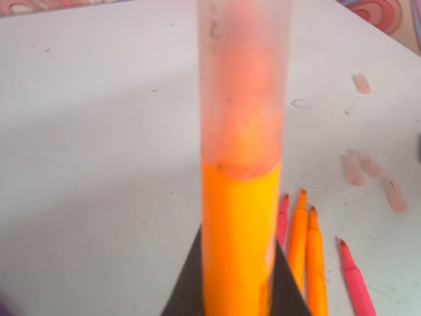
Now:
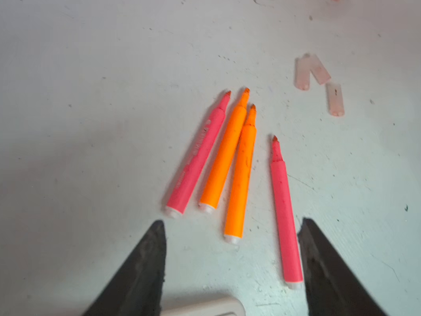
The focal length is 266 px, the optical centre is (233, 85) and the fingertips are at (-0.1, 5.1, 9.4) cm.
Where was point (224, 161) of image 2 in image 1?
[296, 275]
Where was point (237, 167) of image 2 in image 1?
[310, 280]
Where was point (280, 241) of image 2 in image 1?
out of view
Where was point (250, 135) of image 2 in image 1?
[316, 241]
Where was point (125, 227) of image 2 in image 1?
out of view
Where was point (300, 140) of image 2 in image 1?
[368, 242]
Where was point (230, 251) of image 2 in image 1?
out of view
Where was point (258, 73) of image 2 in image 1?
[310, 173]
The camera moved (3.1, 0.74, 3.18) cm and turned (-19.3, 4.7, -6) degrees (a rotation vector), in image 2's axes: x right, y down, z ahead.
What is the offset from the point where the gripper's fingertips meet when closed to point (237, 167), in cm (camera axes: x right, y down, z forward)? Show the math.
Match in image 1: (310, 280)
Lens distortion: small, but non-square pixels can throw off triangulation
Depth ≈ 24.8 cm
Right of the camera ≈ 0.4 cm
Down from the camera ≈ 7.2 cm
From the fingertips = (right, down, depth) - fingertips = (0.4, 7.2, 24.8) - (-0.1, 5.1, 9.4) = (0.5, 2.1, 15.4) cm
Would the fingertips close on that exact spot? no
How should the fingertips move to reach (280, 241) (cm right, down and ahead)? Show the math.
Match in image 1: out of view, so can't triangulate
Depth ≈ 24.0 cm
Right of the camera ≈ 4.2 cm
Down from the camera ≈ 13.2 cm
From the fingertips = (right, down, depth) - fingertips = (4.2, 13.2, 24.0) - (-0.1, 5.1, 9.4) = (4.3, 8.1, 14.6) cm
Would the fingertips close on that exact spot? no
